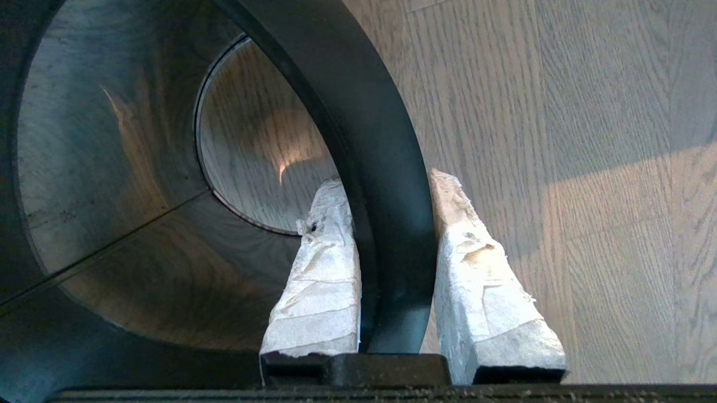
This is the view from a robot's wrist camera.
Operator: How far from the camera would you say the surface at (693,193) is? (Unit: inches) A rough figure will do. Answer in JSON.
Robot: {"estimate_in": 17}
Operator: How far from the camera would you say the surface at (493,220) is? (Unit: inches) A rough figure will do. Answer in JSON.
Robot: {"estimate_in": 18}
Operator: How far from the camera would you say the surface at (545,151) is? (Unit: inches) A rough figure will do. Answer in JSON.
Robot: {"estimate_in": 17}
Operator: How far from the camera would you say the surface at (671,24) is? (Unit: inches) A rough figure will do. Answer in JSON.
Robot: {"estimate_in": 15}
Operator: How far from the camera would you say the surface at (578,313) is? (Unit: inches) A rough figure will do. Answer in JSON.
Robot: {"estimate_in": 19}
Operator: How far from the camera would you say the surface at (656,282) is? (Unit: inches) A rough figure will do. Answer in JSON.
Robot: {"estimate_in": 19}
